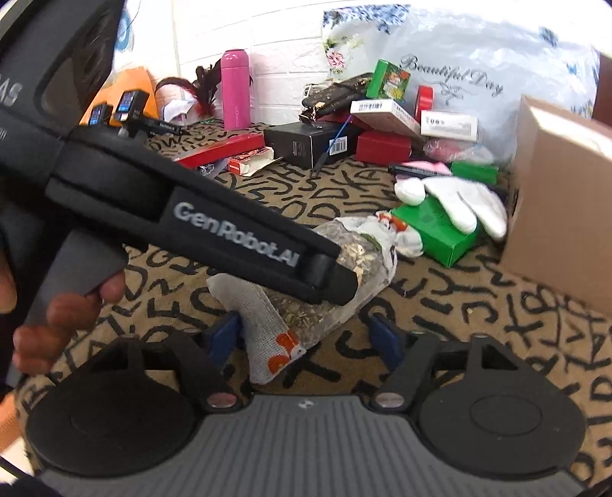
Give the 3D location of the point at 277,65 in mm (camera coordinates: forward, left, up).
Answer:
(536, 67, 408)

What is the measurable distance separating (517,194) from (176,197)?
24.2cm

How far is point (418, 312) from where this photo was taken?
17.1 centimetres

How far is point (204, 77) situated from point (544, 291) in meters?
0.772

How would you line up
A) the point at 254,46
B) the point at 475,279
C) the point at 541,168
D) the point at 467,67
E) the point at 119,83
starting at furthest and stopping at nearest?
the point at 119,83 > the point at 254,46 > the point at 467,67 > the point at 475,279 > the point at 541,168

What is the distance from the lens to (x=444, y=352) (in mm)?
82

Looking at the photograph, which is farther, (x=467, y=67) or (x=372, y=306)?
(x=467, y=67)

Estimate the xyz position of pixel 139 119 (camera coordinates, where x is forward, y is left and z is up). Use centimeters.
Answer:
(48.4, 35.8, 27.7)

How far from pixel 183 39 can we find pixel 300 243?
912mm

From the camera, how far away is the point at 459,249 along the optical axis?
196mm

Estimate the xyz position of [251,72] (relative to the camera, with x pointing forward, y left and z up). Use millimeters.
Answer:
(579, 133, 426)

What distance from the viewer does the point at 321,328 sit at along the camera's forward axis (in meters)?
0.147

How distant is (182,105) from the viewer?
65.9cm

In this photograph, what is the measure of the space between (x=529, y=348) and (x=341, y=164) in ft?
1.020

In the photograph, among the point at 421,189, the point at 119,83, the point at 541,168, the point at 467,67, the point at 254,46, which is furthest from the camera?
the point at 119,83

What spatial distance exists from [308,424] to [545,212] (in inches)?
8.00

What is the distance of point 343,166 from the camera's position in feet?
1.160

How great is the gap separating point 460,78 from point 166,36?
34.67 inches

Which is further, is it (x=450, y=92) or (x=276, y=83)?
(x=276, y=83)

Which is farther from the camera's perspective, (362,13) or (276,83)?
(276,83)

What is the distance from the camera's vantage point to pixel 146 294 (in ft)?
0.644

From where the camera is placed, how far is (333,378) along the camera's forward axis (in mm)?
140

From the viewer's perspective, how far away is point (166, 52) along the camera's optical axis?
0.691 m
